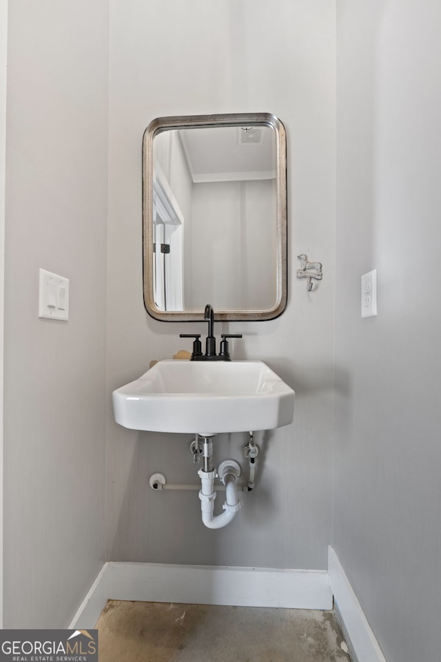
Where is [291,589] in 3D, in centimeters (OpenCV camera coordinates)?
(23, 84, 102)

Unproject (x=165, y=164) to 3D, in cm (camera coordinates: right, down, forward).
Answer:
(-19, -58, 110)

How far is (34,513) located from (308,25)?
1631mm

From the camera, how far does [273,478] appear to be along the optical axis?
1045mm

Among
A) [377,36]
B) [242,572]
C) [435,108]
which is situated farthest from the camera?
[242,572]

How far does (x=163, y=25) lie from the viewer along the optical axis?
1.09 meters

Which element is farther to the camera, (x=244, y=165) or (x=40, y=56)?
(x=244, y=165)

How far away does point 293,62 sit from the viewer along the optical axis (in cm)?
106

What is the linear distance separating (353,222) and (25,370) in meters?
0.92

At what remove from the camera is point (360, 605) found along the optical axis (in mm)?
810

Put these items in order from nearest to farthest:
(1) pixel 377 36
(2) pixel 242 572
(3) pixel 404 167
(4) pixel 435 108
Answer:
(4) pixel 435 108
(3) pixel 404 167
(1) pixel 377 36
(2) pixel 242 572

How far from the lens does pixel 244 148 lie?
3.54ft

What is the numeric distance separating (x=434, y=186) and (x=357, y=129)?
0.47 metres

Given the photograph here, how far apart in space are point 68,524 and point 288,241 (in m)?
1.05

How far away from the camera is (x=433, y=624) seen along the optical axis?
519mm

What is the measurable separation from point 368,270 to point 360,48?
624 millimetres

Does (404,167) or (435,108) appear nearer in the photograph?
(435,108)

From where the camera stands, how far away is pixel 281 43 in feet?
3.50

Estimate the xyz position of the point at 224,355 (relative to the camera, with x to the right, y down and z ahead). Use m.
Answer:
(0.01, 0.08, 0.96)

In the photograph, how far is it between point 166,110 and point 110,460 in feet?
4.01

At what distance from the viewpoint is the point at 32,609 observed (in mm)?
653

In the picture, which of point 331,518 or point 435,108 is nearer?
point 435,108

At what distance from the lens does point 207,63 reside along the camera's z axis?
1.08 meters
